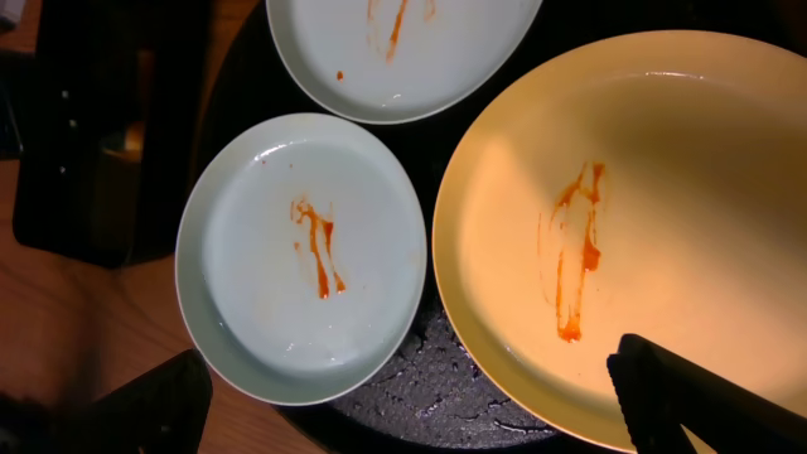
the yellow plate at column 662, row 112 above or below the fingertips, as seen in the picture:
above
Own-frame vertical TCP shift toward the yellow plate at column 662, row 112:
up
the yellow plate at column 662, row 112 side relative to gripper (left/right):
right
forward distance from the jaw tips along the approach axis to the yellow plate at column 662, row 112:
12 centimeters
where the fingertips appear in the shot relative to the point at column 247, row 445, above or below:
above
